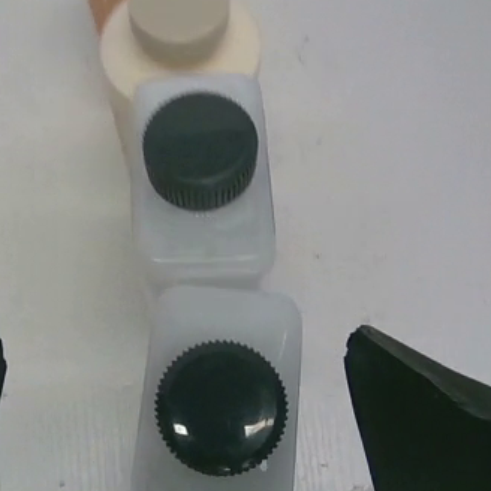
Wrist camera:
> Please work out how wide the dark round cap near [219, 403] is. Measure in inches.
Approx. 1.3in
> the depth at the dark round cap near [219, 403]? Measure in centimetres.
Approx. 15.0cm
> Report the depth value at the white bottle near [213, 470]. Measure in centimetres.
Approx. 14.7cm
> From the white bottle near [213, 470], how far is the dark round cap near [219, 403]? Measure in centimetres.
Approx. 1.7cm
